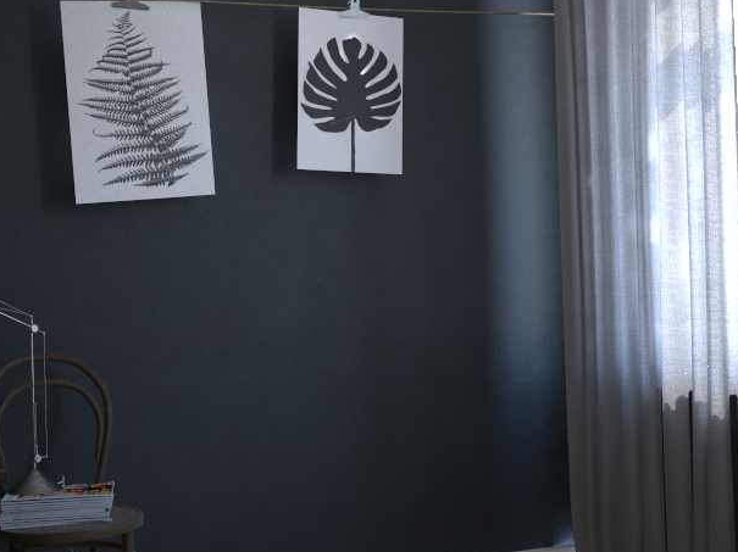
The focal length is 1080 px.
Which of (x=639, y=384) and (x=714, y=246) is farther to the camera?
(x=639, y=384)

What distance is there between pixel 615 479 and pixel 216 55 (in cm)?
205

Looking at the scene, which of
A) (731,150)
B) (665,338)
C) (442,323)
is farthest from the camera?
(442,323)

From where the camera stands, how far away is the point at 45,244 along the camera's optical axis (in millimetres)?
3516

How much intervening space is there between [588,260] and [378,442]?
1.02 m

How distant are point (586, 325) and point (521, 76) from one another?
1.03 metres

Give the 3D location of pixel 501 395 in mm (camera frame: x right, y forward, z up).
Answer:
(511, 4174, -460)

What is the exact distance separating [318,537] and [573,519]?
0.95 m

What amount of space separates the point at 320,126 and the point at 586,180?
39.5 inches

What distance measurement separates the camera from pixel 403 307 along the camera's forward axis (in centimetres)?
402

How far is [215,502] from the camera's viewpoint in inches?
146

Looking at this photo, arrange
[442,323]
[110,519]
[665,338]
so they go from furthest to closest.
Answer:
[442,323] > [665,338] > [110,519]

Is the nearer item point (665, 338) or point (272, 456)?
point (665, 338)

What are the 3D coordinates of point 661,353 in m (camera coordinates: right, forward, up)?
(0.96, 3.56, -0.26)

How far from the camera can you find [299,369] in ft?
12.6

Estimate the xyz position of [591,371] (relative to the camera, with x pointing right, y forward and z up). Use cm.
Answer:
(81, 397, -35)

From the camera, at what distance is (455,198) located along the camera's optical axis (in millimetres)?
4121

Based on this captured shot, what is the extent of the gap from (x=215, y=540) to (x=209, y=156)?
1.32 m

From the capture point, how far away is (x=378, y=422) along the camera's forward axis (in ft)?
13.0

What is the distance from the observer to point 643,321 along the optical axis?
3647 millimetres

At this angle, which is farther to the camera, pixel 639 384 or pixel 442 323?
pixel 442 323

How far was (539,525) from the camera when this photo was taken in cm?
422

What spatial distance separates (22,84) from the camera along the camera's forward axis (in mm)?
3503
